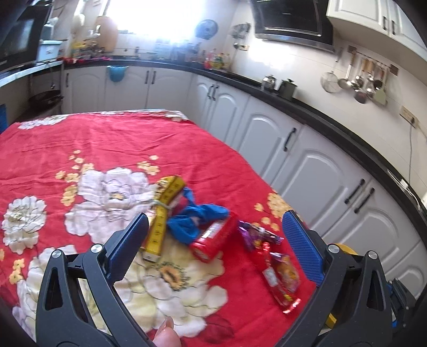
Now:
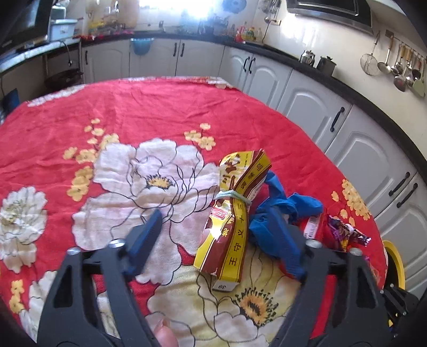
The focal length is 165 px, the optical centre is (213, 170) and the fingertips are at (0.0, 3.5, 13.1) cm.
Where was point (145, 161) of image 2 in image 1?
[110, 182]
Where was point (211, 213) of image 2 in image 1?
[147, 214]
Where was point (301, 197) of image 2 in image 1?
[209, 206]
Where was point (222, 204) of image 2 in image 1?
[152, 209]
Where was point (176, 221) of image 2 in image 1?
[126, 219]
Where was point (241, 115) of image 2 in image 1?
[185, 147]
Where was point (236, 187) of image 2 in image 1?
[160, 198]
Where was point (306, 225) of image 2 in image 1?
[212, 225]
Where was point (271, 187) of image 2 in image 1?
[188, 199]
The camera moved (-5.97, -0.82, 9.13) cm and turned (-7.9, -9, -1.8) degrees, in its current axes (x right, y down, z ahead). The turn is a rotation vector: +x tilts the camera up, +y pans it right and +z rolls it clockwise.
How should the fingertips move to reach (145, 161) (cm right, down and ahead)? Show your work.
Same point in image 1: (110, 182)
Lens distortion: too large to triangulate
Depth by eye ≈ 17.4 cm
Right of the camera ≈ -7.7 cm
Down from the camera ≈ -1.0 cm
From the fingertips = (right, down, depth) − fingertips = (-7.7, -1.0, 17.4) − (0.0, 3.5, 13.1) = (-7.7, -4.5, 4.3) cm
Would the fingertips close on that exact spot? no
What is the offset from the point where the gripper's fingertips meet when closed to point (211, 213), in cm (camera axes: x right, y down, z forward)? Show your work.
Same point in image 1: (147, 214)
Lens distortion: too large to triangulate
Depth by eye ≈ 14.1 cm
Right of the camera = (x − centre x) × depth ÷ focal length = (211 − 213) × 14.1 ÷ 165 = -0.2 cm
Down from the camera = (y − centre y) × depth ÷ focal length = (213 − 170) × 14.1 ÷ 165 = 3.7 cm
From the fingertips = (right, down, depth) − fingertips = (-0.2, 3.7, 14.1) − (0.0, 3.5, 13.1) = (-0.2, 0.2, 1.0) cm
Would the fingertips close on that exact spot? maybe
